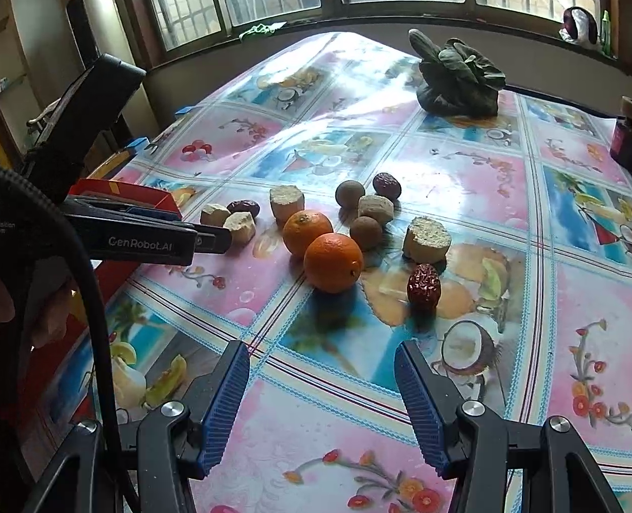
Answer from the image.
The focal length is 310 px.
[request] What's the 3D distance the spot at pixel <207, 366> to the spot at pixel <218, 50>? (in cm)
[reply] approx 172.4 cm
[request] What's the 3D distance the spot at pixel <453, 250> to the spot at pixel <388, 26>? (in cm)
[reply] approx 122.6 cm
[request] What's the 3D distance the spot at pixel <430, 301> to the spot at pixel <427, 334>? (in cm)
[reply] approx 1.8 cm
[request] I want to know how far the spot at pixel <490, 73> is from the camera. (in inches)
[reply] Its depth is about 13.9 in.
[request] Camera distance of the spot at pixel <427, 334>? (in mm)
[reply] About 158 mm.
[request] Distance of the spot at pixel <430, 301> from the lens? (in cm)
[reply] It's 16.0 cm away.
